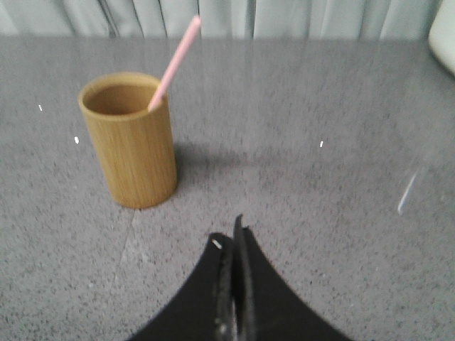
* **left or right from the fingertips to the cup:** Left
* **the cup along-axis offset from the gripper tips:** 21 centimeters
